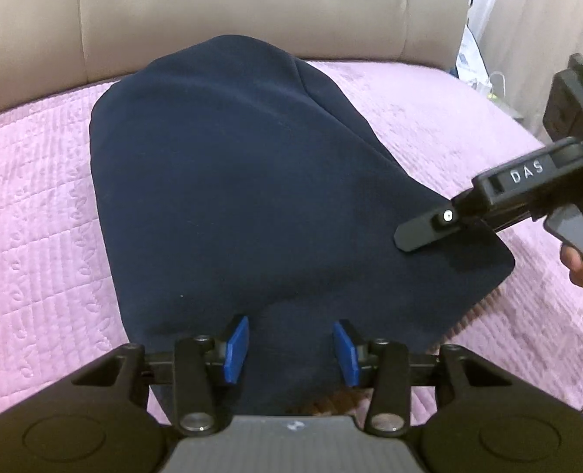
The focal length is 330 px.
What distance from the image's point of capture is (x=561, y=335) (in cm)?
19.8

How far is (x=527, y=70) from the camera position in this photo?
2.817 ft

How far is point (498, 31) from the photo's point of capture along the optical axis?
2.985ft

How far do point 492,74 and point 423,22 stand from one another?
2.323 ft

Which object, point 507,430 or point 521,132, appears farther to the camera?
point 521,132

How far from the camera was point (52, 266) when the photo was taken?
18.5 centimetres

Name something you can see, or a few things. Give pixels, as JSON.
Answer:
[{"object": "folded navy cloth garment", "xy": [226, 184]}]

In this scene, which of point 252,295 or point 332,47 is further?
point 332,47

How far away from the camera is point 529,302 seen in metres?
0.220

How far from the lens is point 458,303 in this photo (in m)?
0.173

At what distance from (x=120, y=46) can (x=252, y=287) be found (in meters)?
0.429

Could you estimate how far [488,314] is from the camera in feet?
0.678

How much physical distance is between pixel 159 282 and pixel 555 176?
0.197 m

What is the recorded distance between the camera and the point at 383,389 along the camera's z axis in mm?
69

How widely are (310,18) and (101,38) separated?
13.44 inches

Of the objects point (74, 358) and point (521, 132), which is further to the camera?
point (521, 132)

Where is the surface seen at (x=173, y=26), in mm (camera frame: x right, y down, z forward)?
(-172, -308, 373)

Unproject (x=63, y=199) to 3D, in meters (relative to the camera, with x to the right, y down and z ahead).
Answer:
(-0.203, -0.035, 0.233)
